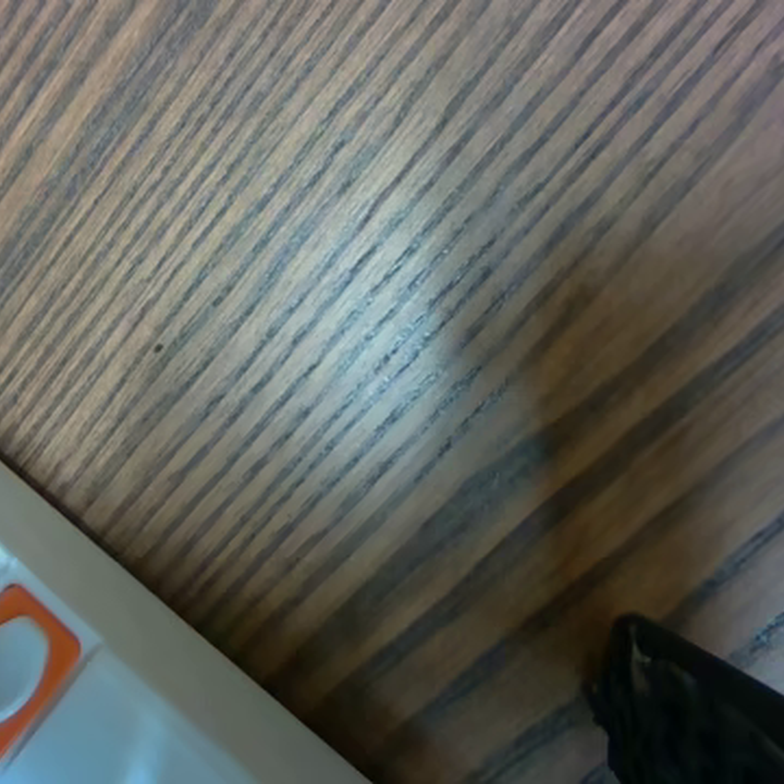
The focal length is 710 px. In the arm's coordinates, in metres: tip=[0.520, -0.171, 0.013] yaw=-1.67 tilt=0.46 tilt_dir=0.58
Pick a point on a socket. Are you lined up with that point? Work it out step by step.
Socket: at (123, 730)
Going straight down, the gripper lands at: (322, 602)
Offset right in the image ~ -0.024 m
Offset up in the image ~ -0.014 m
Image right, in the arm's axes = (cos(yaw), sin(yaw)) = (cos(-1.67), sin(-1.67)) = (-0.099, -0.995)
Image up, in the arm's axes = (-sin(yaw), cos(yaw)) = (0.995, -0.099)
Move = offset right * image right + offset up * image up = -0.024 * (-0.099, -0.995) + (-0.014) * (0.995, -0.099) = (-0.012, 0.025) m
New position = tip + move = (0.520, -0.171) + (-0.012, 0.025) = (0.508, -0.146) m
Length of the move = sqrt((-0.012)**2 + 0.025**2) = 0.028 m
Lined up (within 0.02 m)? 0.028 >= 0.02, so no
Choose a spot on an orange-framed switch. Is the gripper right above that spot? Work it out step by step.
Orange-framed switch: at (18, 658)
Going straight down, the gripper lands at: (322, 602)
Offset right in the image ~ -0.041 m
Offset up in the image ~ -0.006 m
Image right, in the arm's axes = (cos(yaw), sin(yaw)) = (cos(-1.67), sin(-1.67)) = (-0.099, -0.995)
Image up, in the arm's axes = (-sin(yaw), cos(yaw)) = (0.995, -0.099)
Move = offset right * image right + offset up * image up = -0.041 * (-0.099, -0.995) + (-0.006) * (0.995, -0.099) = (-0.002, 0.041) m
New position = tip + move = (0.520, -0.171) + (-0.002, 0.041) = (0.518, -0.130) m
Length of the move = sqrt((-0.002)**2 + 0.041**2) = 0.041 m
Lined up (within 0.02 m)? 0.041 >= 0.02, so no
